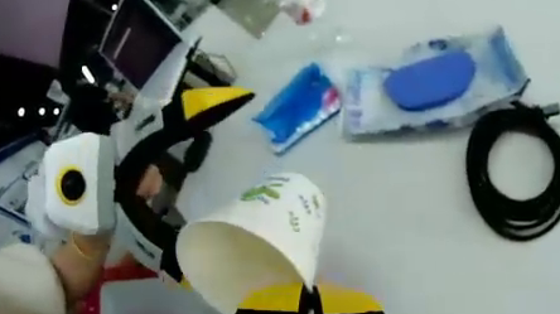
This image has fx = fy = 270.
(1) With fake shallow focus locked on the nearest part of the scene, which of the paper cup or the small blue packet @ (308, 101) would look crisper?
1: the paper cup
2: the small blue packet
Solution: 1: the paper cup
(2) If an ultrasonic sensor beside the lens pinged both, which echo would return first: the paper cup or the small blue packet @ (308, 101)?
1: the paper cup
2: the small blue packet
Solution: 1: the paper cup
